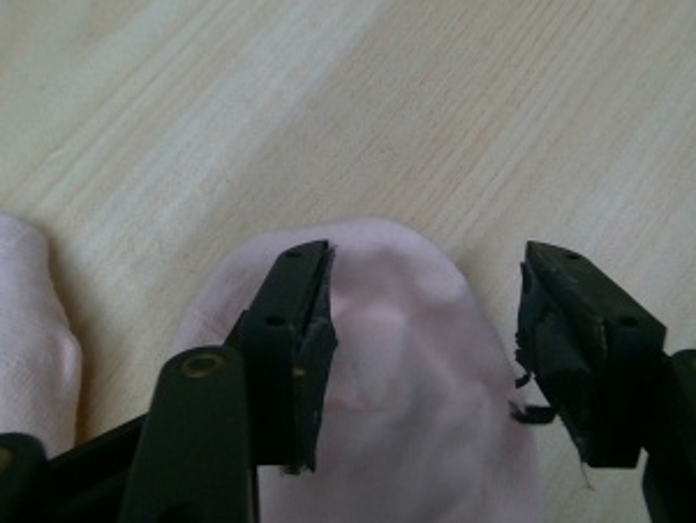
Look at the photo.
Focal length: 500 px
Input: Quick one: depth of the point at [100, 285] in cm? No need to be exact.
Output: 12
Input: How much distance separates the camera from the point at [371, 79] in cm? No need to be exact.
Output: 13
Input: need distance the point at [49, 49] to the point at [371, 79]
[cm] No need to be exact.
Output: 8
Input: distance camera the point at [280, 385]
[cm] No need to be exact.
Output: 7
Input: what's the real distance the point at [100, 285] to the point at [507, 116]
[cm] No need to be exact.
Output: 11
